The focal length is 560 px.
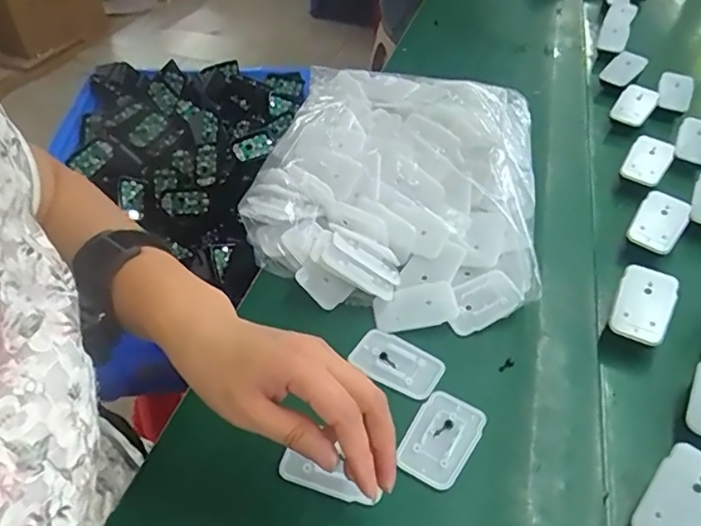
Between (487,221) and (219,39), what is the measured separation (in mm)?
1900

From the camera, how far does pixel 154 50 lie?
2.309 meters

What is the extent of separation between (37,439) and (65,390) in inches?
0.94

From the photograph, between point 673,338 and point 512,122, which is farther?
point 512,122

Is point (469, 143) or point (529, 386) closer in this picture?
point (529, 386)

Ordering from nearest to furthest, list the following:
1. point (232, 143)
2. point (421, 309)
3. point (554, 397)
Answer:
point (554, 397) < point (421, 309) < point (232, 143)

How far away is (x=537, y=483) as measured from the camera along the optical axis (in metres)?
0.367

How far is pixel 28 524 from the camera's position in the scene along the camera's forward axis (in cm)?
22.5

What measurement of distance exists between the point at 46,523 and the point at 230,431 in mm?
151

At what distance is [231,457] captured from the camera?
14.48 inches

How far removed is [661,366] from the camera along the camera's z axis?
0.444 meters

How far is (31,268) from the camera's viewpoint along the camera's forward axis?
0.250m

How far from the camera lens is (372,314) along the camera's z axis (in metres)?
0.472

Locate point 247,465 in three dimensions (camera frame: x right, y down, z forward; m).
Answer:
(-0.066, 0.132, 0.368)

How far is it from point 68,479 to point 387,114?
448 mm

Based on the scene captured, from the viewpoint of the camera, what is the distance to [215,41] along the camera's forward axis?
6.972ft

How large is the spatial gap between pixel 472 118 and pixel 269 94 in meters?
0.445

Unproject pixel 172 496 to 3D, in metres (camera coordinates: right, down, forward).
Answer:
(-0.108, 0.143, 0.349)

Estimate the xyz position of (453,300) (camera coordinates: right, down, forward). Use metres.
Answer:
(0.087, 0.032, 0.471)

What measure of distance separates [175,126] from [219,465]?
627 mm

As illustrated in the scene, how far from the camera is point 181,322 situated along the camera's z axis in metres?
0.330

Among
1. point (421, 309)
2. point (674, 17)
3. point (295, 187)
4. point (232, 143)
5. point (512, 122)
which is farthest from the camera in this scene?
point (674, 17)
